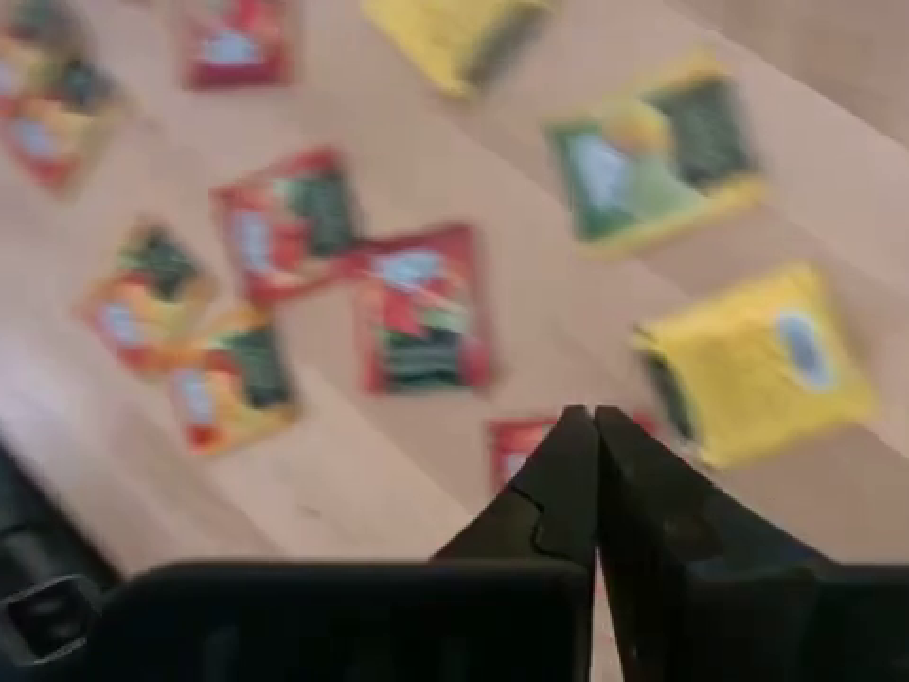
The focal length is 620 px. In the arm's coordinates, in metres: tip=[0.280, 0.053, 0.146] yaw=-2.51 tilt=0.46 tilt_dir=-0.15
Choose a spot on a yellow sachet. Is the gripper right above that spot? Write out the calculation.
Yellow sachet: pixel (758, 370)
Spot straight below the gripper: (689, 368)
Offset right in the picture ≈ 0.026 m
Offset up in the picture ≈ 0.001 m
Picture right, in the arm's axes = (cos(yaw), sin(yaw)) = (cos(-2.51), sin(-2.51)) = (-0.807, -0.590)
Picture up, in the arm's axes = (-sin(yaw), cos(yaw)) = (0.590, -0.807)
Move = offset right × picture right + offset up × picture up = 0.026 × (-0.807, -0.590) + 0.001 × (0.590, -0.807) = (-0.020, -0.016) m
New position = tip + move = (0.280, 0.053) + (-0.020, -0.016) = (0.260, 0.037) m
Distance to move = √((-0.020)² + (-0.016)²) = 0.026 m
Lined up (within 0.02 m)? 0.026 ≥ 0.02, so no
